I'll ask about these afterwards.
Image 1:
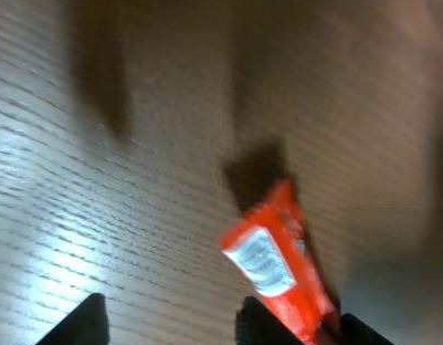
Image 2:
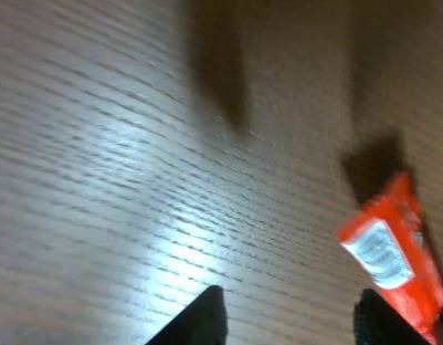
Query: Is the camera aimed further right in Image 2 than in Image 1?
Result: no
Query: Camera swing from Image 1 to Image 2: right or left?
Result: left
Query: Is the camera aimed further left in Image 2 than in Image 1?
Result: yes
